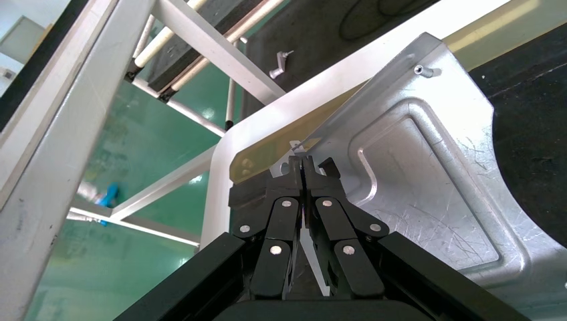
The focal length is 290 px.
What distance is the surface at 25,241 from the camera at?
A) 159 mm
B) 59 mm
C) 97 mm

A) 159 mm

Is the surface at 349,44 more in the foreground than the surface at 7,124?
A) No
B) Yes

A) No

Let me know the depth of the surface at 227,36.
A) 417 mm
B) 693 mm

B) 693 mm

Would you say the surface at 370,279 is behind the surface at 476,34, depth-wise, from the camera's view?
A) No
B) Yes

A) No

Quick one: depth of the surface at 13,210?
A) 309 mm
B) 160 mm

B) 160 mm

